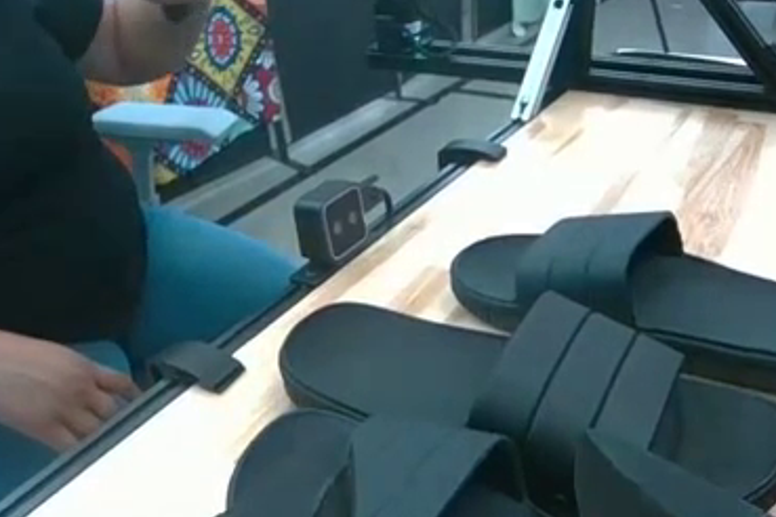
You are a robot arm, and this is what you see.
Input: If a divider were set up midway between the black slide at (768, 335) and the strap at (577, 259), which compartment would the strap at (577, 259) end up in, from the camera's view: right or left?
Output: Left
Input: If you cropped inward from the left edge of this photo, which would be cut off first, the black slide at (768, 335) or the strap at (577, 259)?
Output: The strap
